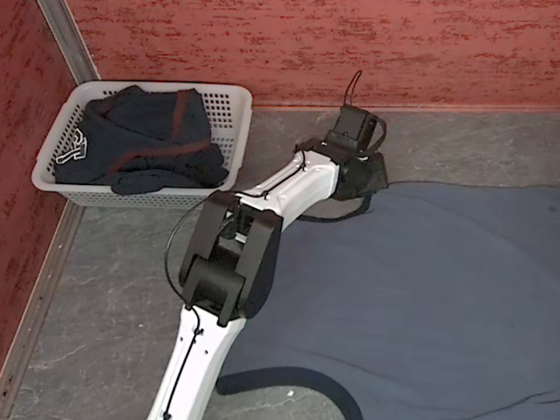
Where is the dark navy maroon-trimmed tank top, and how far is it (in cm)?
(132, 139), 107.0 cm
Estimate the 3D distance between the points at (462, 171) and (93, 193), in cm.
68.3
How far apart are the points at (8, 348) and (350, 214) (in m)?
0.608
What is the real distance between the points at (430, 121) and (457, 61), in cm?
14.0
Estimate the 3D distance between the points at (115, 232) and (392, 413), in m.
0.575
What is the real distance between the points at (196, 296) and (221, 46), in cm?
62.0
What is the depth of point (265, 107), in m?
1.283
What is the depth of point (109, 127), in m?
1.066
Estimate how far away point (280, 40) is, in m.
1.132
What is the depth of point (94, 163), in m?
1.055
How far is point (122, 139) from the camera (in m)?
1.061
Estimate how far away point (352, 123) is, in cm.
89.7
